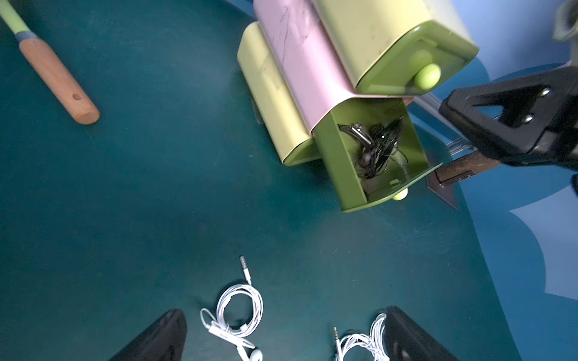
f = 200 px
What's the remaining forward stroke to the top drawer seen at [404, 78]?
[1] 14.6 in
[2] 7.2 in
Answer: [2]
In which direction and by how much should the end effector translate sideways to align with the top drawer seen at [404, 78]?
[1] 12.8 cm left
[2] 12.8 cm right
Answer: [2]
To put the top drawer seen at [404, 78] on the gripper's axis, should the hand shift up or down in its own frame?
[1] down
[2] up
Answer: [2]
